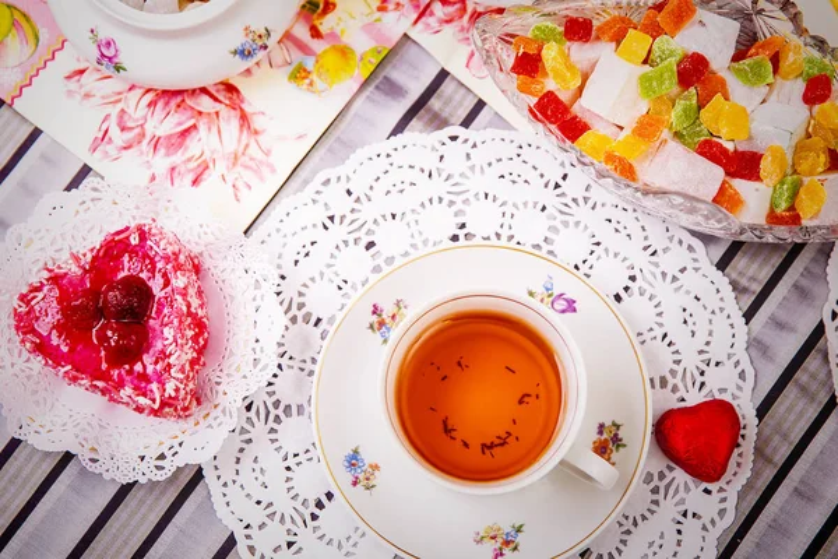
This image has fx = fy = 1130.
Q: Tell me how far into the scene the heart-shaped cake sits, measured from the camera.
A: 51.1 centimeters
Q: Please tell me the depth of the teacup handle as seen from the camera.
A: 46.3 centimeters
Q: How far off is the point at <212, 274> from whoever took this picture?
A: 53.3 centimeters
